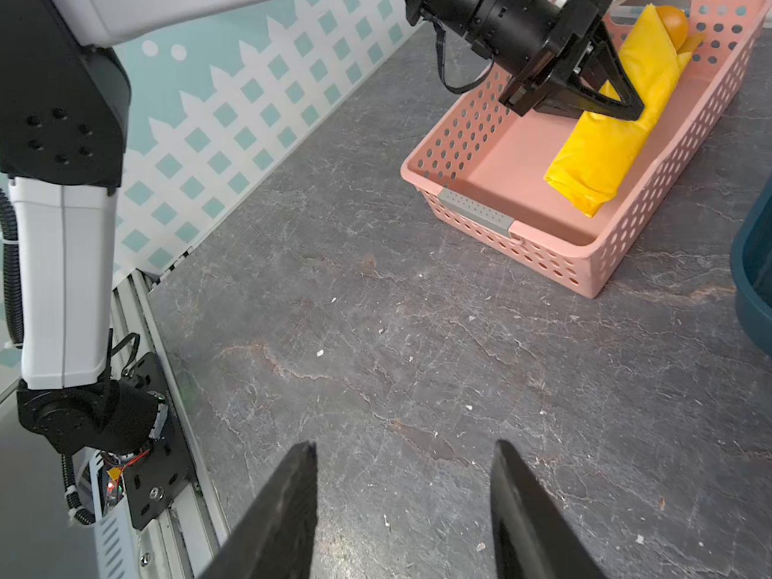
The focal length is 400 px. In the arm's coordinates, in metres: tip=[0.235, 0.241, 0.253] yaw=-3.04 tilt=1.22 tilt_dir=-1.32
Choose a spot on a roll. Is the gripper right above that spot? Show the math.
Roll: pixel (610, 144)
Where the gripper would land: (541, 563)
Error right in the picture ~ 0.129 m
Error up in the picture ~ 0.258 m
Picture right, in the arm's axes = (cos(yaw), sin(yaw)) = (cos(-3.04), sin(-3.04)) = (-0.995, -0.101)
Picture up, in the arm's axes = (-sin(yaw), cos(yaw)) = (0.101, -0.995)
Move = error right * picture right + error up * picture up = 0.129 * (-0.995, -0.101) + 0.258 * (0.101, -0.995) = (-0.102, -0.270) m
Goal = tip + move = (0.235, 0.241) + (-0.102, -0.270) = (0.133, -0.029) m
Length of the move = sqrt((-0.102)**2 + (-0.270)**2) = 0.289 m
Lined up (within 0.02 m)? 0.289 >= 0.02, so no
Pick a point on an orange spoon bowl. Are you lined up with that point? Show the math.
Orange spoon bowl: pixel (673, 22)
Where the gripper would land: (541, 563)
Error right in the picture ~ 0.209 m
Error up in the picture ~ 0.341 m
Picture right, in the arm's axes = (cos(yaw), sin(yaw)) = (cos(-3.04), sin(-3.04)) = (-0.995, -0.101)
Picture up, in the arm's axes = (-sin(yaw), cos(yaw)) = (0.101, -0.995)
Move = error right * picture right + error up * picture up = 0.209 * (-0.995, -0.101) + 0.341 * (0.101, -0.995) = (-0.174, -0.360) m
Goal = tip + move = (0.235, 0.241) + (-0.174, -0.360) = (0.061, -0.119) m
Length of the move = sqrt((-0.174)**2 + (-0.360)**2) = 0.400 m
Lined up (within 0.02 m)? 0.400 >= 0.02, so no
